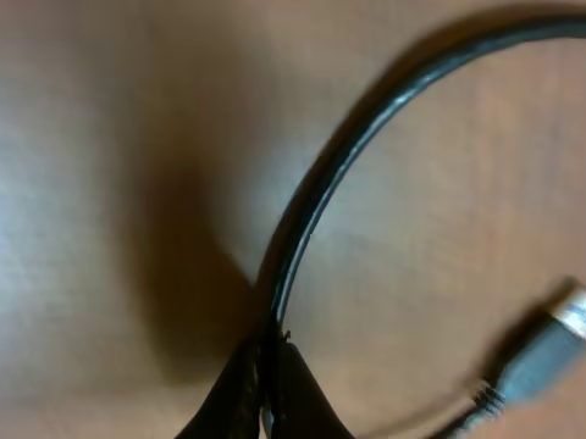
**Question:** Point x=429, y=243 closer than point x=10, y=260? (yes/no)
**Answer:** no

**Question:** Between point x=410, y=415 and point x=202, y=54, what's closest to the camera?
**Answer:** point x=202, y=54

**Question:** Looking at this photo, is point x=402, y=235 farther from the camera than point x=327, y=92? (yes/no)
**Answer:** yes

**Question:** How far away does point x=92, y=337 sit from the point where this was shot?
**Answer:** about 85 millimetres

